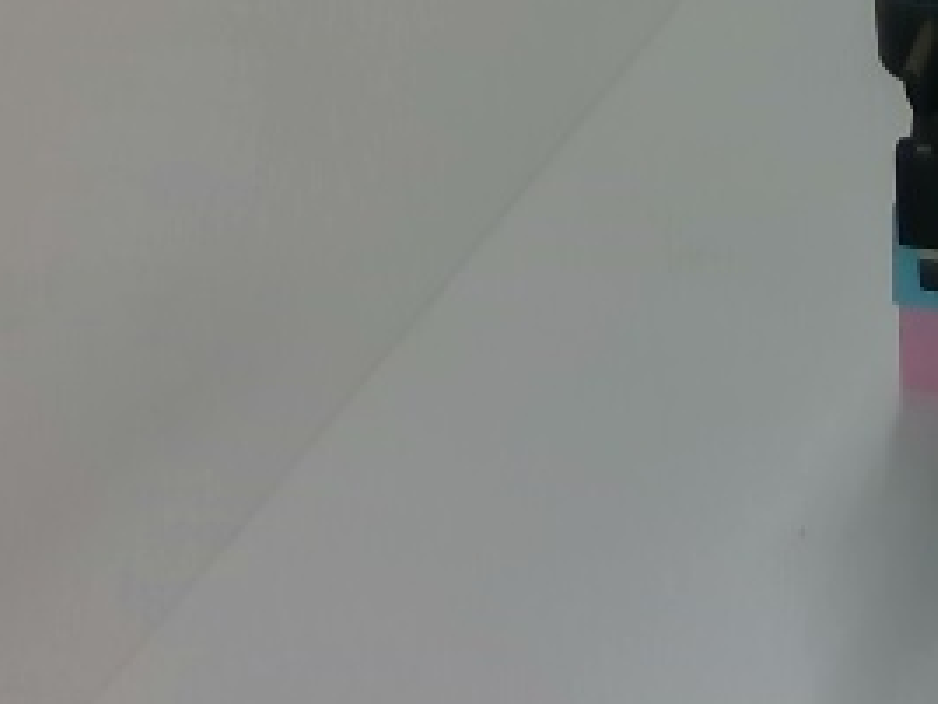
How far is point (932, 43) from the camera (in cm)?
101.7
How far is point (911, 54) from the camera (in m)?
1.026
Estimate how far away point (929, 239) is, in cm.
105.1
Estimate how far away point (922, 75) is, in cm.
103.1
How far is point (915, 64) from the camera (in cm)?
102.9
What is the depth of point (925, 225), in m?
1.057
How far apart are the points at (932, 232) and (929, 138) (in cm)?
4.9
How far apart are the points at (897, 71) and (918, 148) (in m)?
0.043
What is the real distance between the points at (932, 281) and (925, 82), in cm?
11.2
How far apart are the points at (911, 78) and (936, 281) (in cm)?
11.3
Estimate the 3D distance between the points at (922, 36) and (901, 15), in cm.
1.4
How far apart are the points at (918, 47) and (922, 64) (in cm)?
1.0
